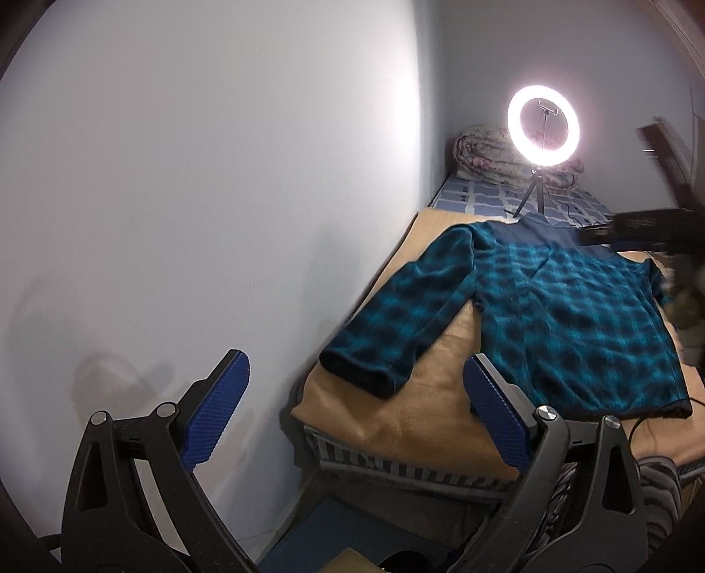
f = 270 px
<question>If you stretched a string from the point at (346, 224) straight to the point at (487, 410), how long would it be? (in inches) Round it.</question>
<answer>14 inches</answer>
<question>Where along the depth axis is the point at (311, 271), counting from the camera? (in inches) Round it.</question>
<answer>13 inches</answer>
<question>Does this frame include the tan blanket?</question>
<answer>Yes</answer>
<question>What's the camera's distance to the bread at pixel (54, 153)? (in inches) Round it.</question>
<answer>I can't tell, because I don't see any bread.</answer>
